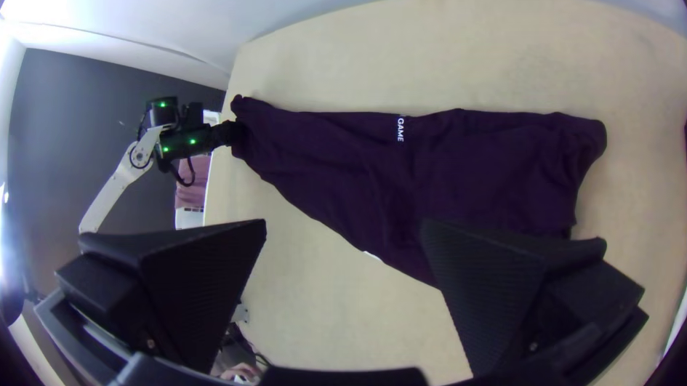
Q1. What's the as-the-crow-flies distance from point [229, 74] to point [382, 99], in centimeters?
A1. approximately 99.9 centimeters

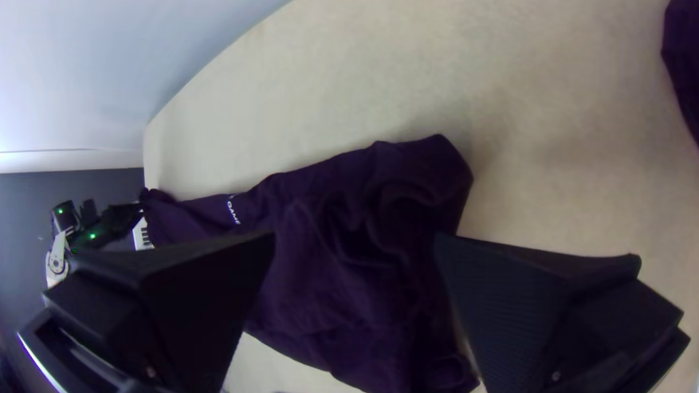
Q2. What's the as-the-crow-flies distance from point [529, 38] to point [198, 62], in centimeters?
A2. approximately 45.9 centimeters

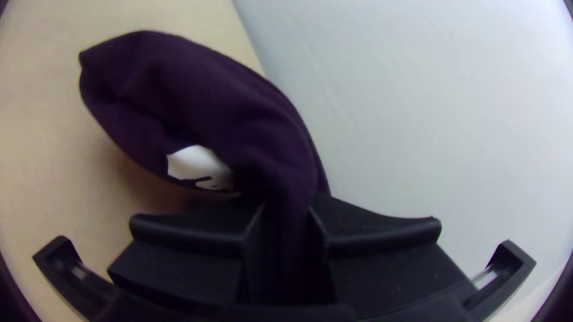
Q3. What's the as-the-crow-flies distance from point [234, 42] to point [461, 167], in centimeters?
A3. approximately 52.5 centimeters

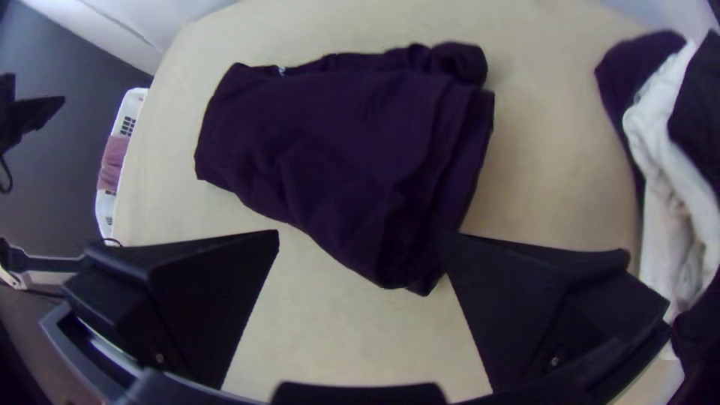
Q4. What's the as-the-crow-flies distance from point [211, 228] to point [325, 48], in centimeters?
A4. approximately 27.5 centimeters

